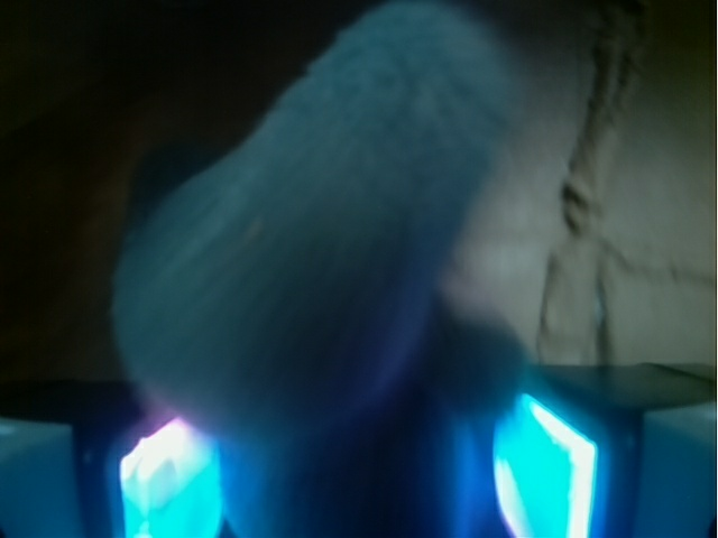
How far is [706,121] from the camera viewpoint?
66mm
